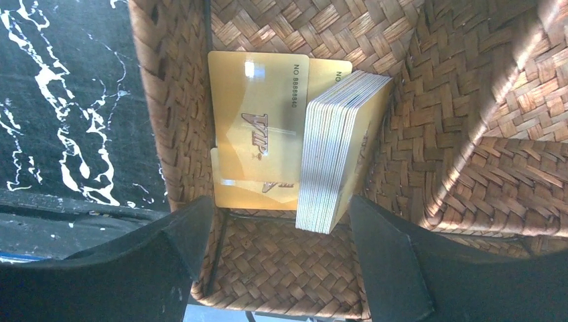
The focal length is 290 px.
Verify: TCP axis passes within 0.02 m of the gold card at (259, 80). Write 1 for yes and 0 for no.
0
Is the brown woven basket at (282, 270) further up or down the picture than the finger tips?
down
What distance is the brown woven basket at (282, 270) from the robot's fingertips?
around 3 in
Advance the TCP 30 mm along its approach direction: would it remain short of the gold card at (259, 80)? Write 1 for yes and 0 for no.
1
